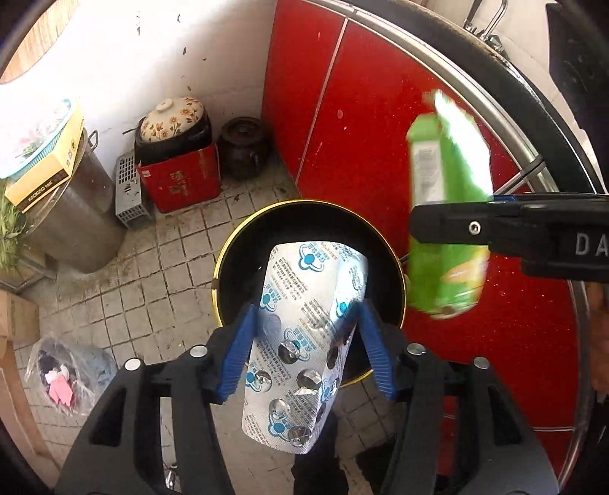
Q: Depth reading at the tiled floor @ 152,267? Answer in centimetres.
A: Looks like 71.2 cm.
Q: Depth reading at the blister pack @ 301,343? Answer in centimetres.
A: Looks like 10.5 cm.
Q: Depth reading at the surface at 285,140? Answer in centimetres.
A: Looks like 74.9 cm.
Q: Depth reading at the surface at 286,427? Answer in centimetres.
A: Looks like 9.5 cm.
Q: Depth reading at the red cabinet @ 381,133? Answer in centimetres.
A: Looks like 35.8 cm.
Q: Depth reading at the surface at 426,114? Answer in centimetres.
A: Looks like 25.8 cm.
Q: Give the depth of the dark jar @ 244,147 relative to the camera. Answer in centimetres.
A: The dark jar @ 244,147 sits about 74.7 cm away.
